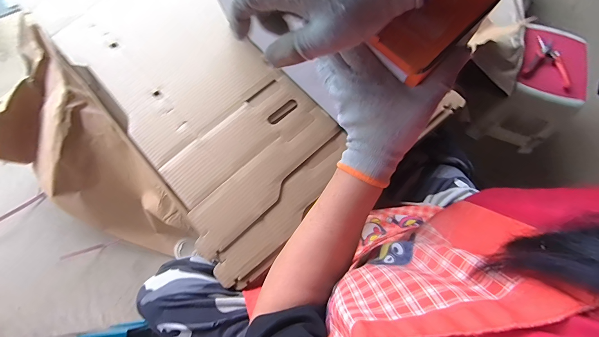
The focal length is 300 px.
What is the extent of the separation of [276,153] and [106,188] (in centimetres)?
62.1

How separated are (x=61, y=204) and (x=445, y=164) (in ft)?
3.26

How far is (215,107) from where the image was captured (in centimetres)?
52.5

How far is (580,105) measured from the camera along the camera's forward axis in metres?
0.83

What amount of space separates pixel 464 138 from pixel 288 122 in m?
0.85

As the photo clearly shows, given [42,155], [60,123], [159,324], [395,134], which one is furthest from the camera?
[42,155]

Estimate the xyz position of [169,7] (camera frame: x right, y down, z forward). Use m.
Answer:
(-0.252, -0.312, 0.582)

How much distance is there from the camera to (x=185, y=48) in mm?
554

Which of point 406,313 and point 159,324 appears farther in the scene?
point 159,324

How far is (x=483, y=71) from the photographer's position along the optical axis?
77.2 centimetres

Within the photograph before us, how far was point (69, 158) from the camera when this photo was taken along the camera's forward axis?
789 mm

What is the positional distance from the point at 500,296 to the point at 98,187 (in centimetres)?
95.3

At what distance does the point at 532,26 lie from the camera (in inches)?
36.32

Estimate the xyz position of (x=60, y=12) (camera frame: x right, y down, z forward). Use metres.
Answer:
(-0.475, -0.310, 0.595)

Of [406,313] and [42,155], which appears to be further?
[42,155]

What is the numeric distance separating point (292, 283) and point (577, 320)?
0.19 m

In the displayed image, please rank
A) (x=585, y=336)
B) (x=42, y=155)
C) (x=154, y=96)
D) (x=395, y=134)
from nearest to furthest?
(x=585, y=336), (x=395, y=134), (x=154, y=96), (x=42, y=155)

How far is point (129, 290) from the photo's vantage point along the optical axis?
86.9 centimetres

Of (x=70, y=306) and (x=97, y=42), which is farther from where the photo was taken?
(x=70, y=306)

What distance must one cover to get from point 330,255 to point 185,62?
45.4cm

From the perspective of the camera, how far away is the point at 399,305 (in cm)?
18.9

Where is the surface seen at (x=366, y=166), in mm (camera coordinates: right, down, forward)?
(60, -2, 269)

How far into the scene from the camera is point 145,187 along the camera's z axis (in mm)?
767
